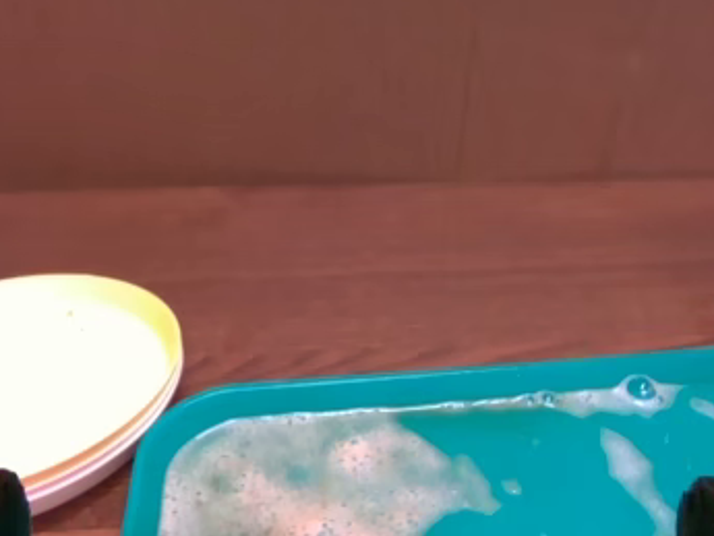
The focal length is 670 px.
Prompt: checking depth order, pixel (15, 276) or pixel (479, 410) nearer the camera?
[A] pixel (479, 410)
[B] pixel (15, 276)
Response: A

Prompt: checking depth order, pixel (704, 460) or pixel (106, 67) nearer the camera?
[A] pixel (106, 67)
[B] pixel (704, 460)
Response: B

Prompt: checking depth order, pixel (77, 32) or pixel (301, 443) nearer the camera?
[A] pixel (77, 32)
[B] pixel (301, 443)
Response: B

Prompt: does pixel (493, 381) exceed 20 cm in distance from the camera
[A] No
[B] Yes
Response: B

Prompt: What is the direct line distance between pixel (301, 443) and pixel (77, 32)?
[A] 59.4 cm
[B] 28.4 cm
[C] 19.7 cm
[D] 41.1 cm
Response: D

Prompt: How far is it from pixel (704, 460) over to pixel (106, 67)?
[A] 52.5 cm
[B] 82.9 cm
[C] 131.1 cm
[D] 207.1 cm
Response: A

